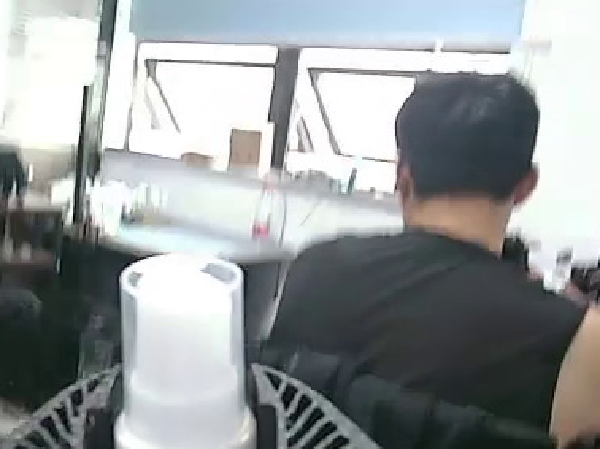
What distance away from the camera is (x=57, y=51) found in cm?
249.4

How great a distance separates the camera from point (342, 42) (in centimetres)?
210.9

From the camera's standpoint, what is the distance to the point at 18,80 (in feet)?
8.36

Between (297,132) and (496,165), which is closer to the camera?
(496,165)

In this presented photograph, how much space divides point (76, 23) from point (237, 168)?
762mm

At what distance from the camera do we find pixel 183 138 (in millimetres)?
2431

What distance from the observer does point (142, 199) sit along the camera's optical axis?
234.4 cm

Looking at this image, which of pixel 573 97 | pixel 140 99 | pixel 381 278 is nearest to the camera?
pixel 381 278

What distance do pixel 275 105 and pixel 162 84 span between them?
1.425 ft

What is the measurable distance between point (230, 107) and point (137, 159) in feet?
1.37

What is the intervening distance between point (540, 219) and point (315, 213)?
2.185ft

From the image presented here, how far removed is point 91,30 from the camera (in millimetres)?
2424

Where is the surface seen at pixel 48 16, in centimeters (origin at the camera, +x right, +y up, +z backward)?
(-87.7, 72.7, -248.0)

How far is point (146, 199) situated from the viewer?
2403 mm

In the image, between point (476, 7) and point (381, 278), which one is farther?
point (476, 7)

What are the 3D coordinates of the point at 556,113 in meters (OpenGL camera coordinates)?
(0.623, 0.270, -1.861)

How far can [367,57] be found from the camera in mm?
2093

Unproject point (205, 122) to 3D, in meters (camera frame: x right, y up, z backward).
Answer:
(-0.314, 0.338, -2.390)

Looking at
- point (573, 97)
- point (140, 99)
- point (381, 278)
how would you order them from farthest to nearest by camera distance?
point (140, 99) → point (573, 97) → point (381, 278)

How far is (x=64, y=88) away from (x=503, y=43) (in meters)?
1.46

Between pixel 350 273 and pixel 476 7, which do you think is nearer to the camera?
pixel 350 273

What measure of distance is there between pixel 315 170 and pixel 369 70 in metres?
0.34

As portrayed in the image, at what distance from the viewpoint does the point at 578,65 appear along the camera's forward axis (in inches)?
71.92
